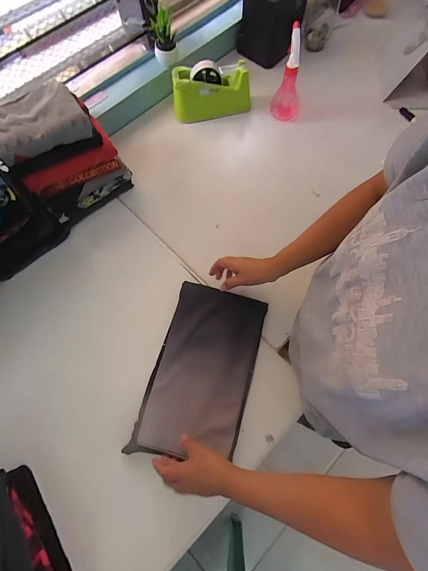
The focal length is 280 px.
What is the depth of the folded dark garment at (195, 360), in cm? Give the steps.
Opposite edges: (223, 291), (175, 458)
True size ≈ 33.0 cm
Size in the image = √((223 - 175)² + (458 - 291)²) = 174 px
Distance from the camera = focal length × true size / size in the image = 280 × 33.0 / 174 = 53.1 cm
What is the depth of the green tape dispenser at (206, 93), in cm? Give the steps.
Opposite edges: (172, 92), (250, 92)
True size ≈ 19.6 cm
Size in the image = 250 - 172 = 78 px
Distance from the camera = focal length × true size / size in the image = 280 × 19.6 / 78 = 70.4 cm
